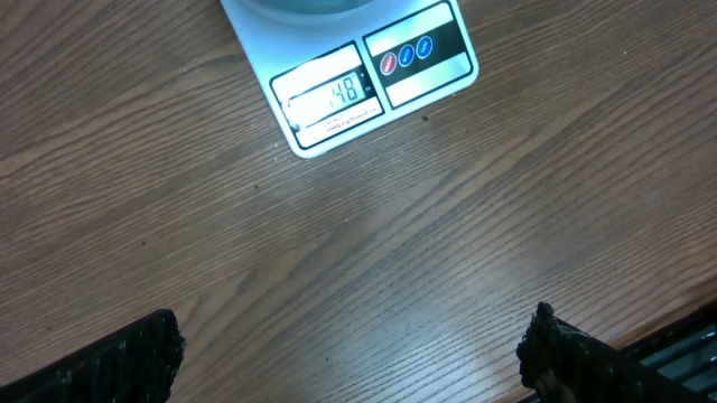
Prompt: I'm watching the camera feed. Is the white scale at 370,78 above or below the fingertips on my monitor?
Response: above

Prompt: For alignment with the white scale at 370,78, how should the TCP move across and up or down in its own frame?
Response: 0.3 in right, 1.5 in up

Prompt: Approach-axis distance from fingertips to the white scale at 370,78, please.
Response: 8.1 in

